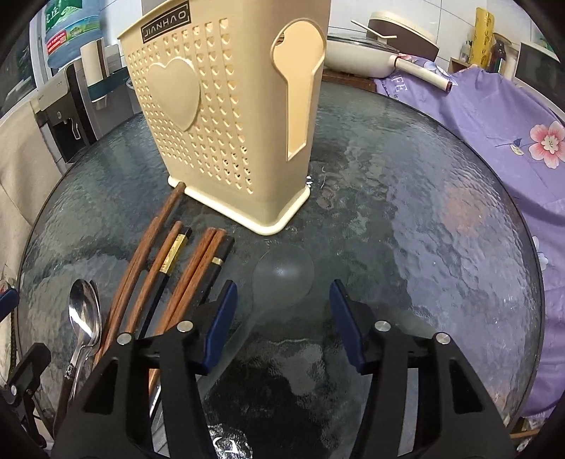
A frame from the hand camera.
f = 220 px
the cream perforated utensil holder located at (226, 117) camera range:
3.7 in
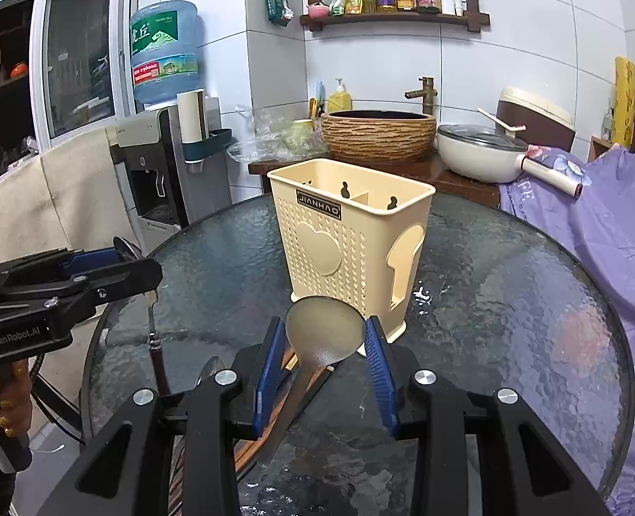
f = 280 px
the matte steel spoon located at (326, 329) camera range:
5.3 in
